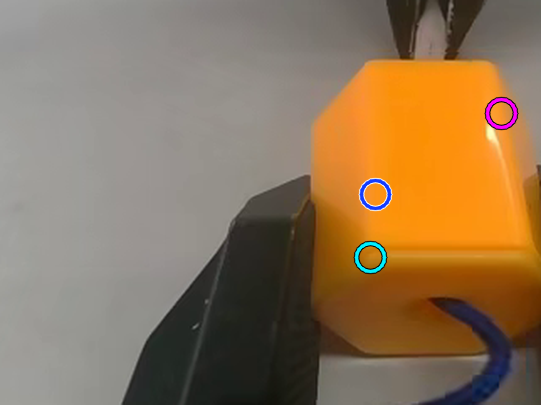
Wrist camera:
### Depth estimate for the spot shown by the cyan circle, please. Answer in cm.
Estimated at 7.4 cm.

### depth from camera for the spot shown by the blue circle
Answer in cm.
Its depth is about 7.8 cm.

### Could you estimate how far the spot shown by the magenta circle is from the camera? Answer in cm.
I'd say 8.3 cm.

